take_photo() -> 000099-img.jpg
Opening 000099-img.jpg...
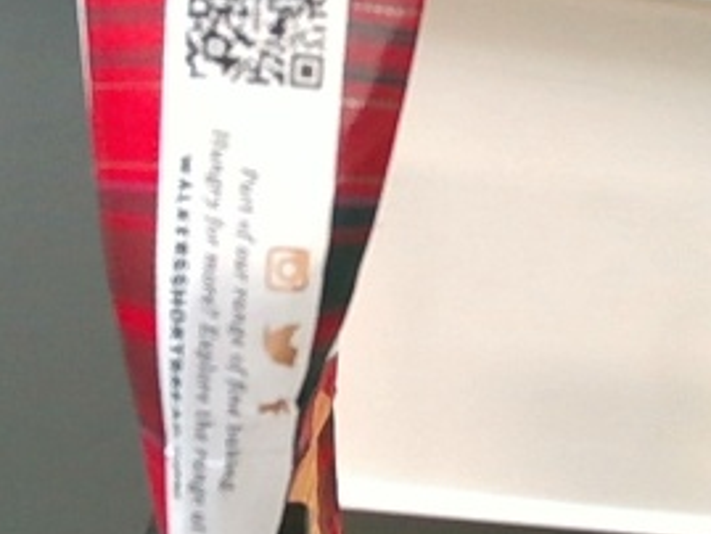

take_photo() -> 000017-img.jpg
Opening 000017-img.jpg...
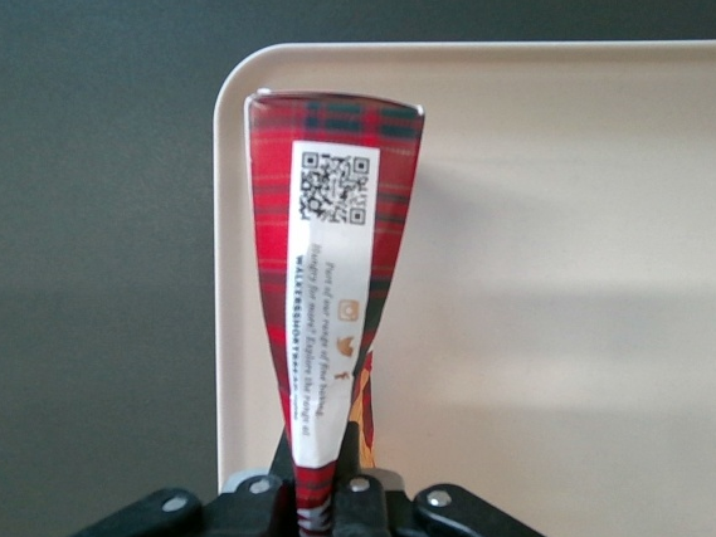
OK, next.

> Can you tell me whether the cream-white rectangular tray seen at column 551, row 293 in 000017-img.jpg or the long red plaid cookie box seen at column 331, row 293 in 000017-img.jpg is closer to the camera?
the long red plaid cookie box
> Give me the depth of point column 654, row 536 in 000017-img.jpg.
23.2 cm
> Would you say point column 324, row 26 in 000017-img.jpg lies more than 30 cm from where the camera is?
no
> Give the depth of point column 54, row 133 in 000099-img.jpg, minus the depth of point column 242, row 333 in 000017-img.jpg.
24.6 cm
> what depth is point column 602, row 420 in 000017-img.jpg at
23.1 cm
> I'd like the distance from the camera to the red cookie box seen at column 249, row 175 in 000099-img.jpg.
9.9 cm
